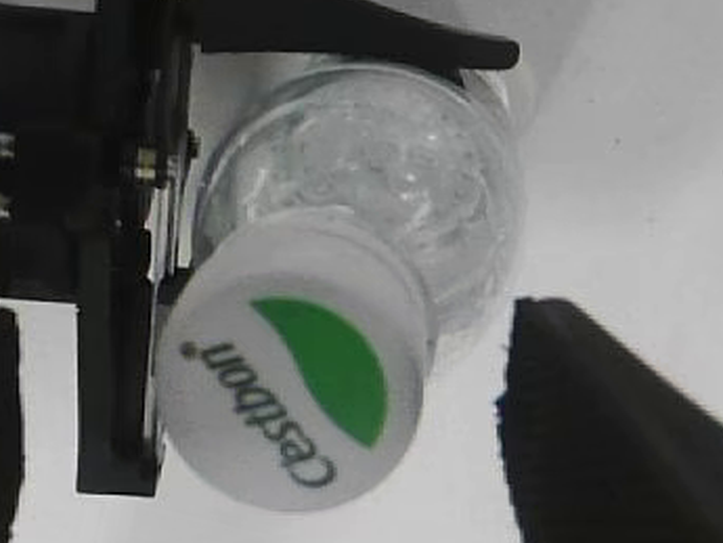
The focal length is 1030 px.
From the lens, the spot at pixel column 424, row 340 is about 115 millimeters away.
Seen from the camera, of the spot at pixel column 539, row 151 and the cap at column 298, row 363 the further one is the spot at pixel column 539, row 151.
The z-distance from the camera to the spot at pixel column 709, row 122 is 266 millimeters.
From the look of it, the spot at pixel column 696, row 34 is 260 millimeters from the camera.
Of the spot at pixel column 311, row 265 and the spot at pixel column 156, row 103, the lower depth value goes to the spot at pixel column 311, row 265.
